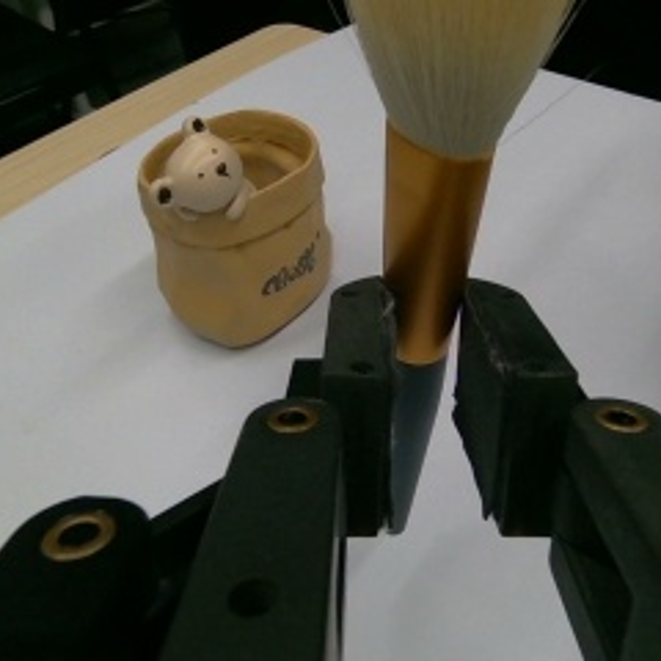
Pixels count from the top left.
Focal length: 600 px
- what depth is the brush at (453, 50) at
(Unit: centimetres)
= 7.3
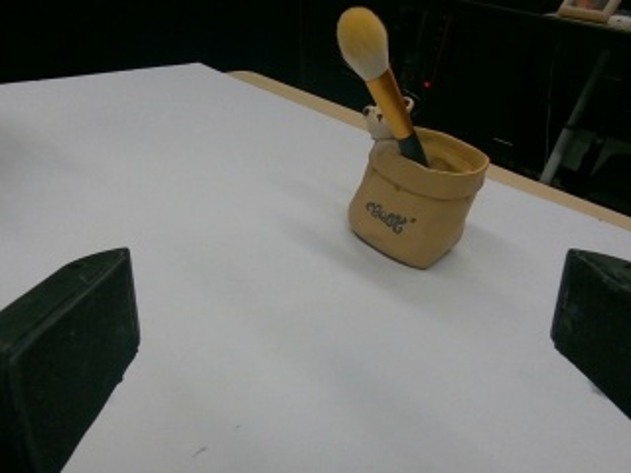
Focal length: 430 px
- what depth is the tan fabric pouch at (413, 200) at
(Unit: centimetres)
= 27.7
